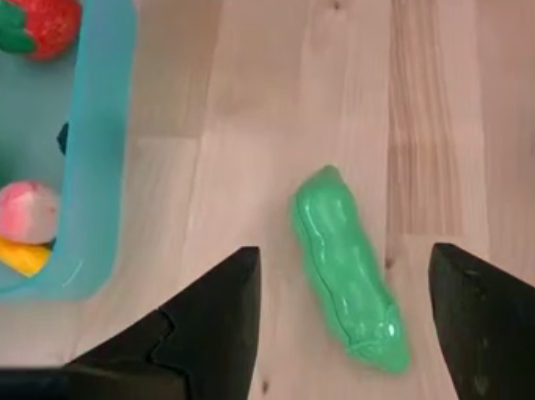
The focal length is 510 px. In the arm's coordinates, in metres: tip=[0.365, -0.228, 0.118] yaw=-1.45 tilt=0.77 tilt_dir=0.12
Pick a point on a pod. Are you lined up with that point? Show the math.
Pod: at (349, 270)
Going straight down, the gripper lands at: (315, 341)
Error right in the image: about 0.013 m
Error up in the image: about 0.023 m
Image right, in the arm's axes = (cos(yaw), sin(yaw)) = (cos(-1.45), sin(-1.45)) = (0.121, -0.993)
Image up, in the arm's axes = (-sin(yaw), cos(yaw)) = (0.993, 0.121)
Move = error right * image right + error up * image up = 0.013 * (0.121, -0.993) + 0.023 * (0.993, 0.121) = (0.024, -0.010) m
Goal = tip + move = (0.365, -0.228) + (0.024, -0.010) = (0.389, -0.238) m
Length of the move = sqrt(0.024^2 + (-0.010)^2) = 0.026 m
Lined up (within 0.02 m)? 0.026 >= 0.02, so no
